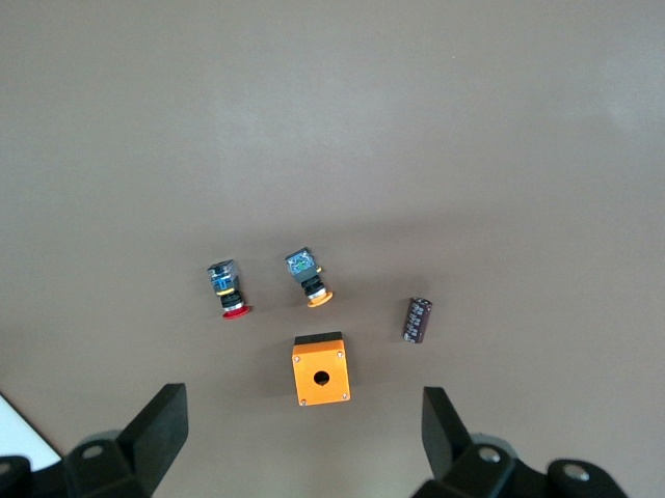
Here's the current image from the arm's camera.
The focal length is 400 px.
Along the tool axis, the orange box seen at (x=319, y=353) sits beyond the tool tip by 14.5 in.
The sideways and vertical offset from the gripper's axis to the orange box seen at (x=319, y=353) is 0.3 in to the left and 4.8 in down.
